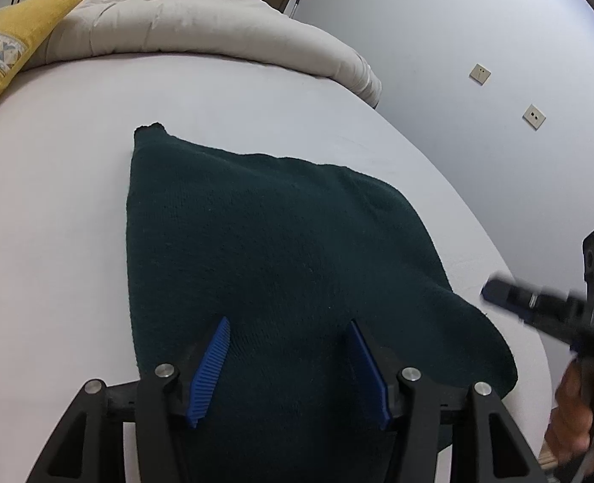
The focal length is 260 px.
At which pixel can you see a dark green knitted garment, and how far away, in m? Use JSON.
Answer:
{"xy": [270, 266], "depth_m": 0.163}

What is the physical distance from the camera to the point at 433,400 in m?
0.060

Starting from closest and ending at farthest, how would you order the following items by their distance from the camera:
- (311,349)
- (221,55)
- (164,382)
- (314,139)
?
(164,382) < (311,349) < (314,139) < (221,55)

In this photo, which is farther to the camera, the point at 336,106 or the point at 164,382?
the point at 336,106

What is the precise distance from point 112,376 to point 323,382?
118 millimetres

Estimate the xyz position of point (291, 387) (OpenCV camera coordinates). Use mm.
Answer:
(-2, 75, 121)

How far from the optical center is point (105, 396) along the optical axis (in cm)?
5.5

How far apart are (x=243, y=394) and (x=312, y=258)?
97 millimetres

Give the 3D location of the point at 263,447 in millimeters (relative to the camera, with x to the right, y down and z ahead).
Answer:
(-15, 98, 96)

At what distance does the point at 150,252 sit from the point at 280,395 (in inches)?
4.56

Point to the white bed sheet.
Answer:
[54, 224]

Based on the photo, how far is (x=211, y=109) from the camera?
12.55 inches

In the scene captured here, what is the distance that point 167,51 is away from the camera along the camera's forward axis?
1.342ft

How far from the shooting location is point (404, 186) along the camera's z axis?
39.7 centimetres

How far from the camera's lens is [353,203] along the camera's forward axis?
24.3cm

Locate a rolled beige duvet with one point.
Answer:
[211,24]

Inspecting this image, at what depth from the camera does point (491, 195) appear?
0.906 meters

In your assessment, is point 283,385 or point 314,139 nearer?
point 283,385

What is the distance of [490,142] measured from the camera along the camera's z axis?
2.819 feet

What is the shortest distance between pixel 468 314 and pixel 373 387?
15.3 cm
